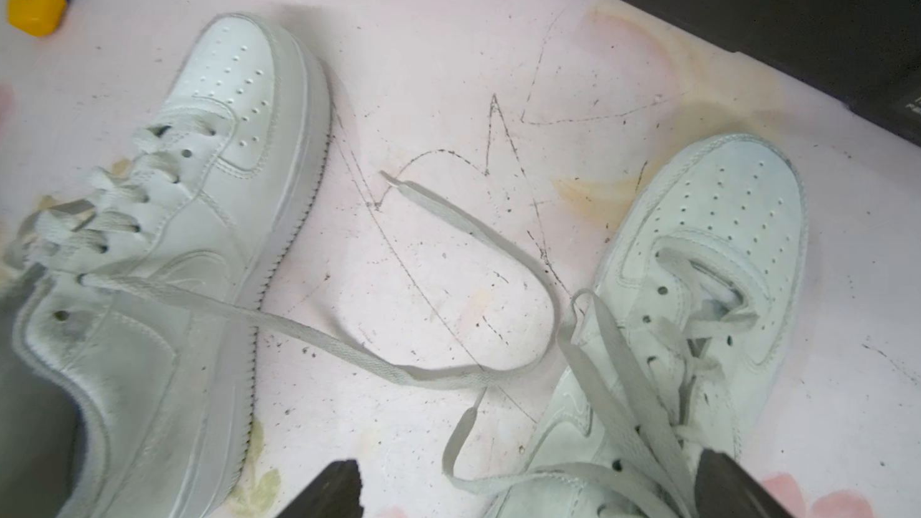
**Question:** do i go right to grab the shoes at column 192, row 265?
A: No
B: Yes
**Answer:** A

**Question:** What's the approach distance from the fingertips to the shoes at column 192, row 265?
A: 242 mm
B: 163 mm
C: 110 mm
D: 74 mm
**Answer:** C

